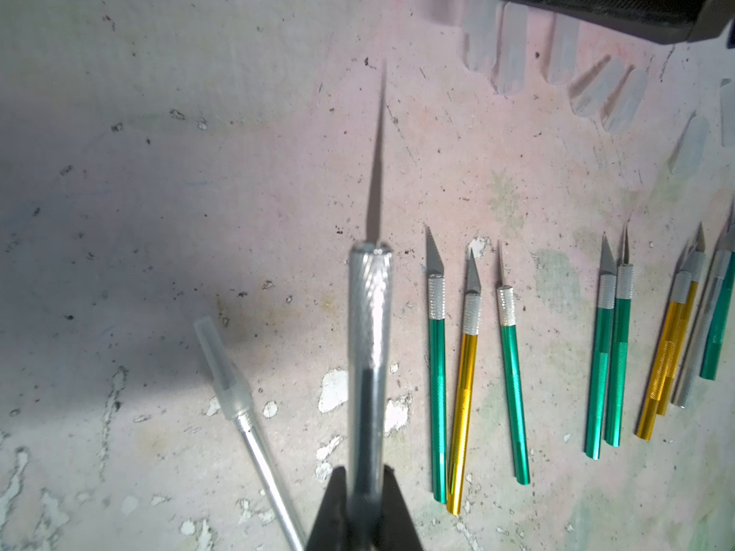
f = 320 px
The protective cap at pixel [221, 369] sits on which side of the fingers, left or right?

left

Which way should you move, and how far in each direction, so you point directly at the silver carving knife at pixel [369, 319]? No need to be exact. Spell it out.

right: zero centimetres and up: five centimetres

If the gripper moves 2.6 centimetres in the direction it points, is it still short of the protective cap at pixel [221, 369], or not? Return a boolean.

true

the depth at the silver carving knife at pixel [369, 319]? No need to be exact. Spell it out.

eight centimetres

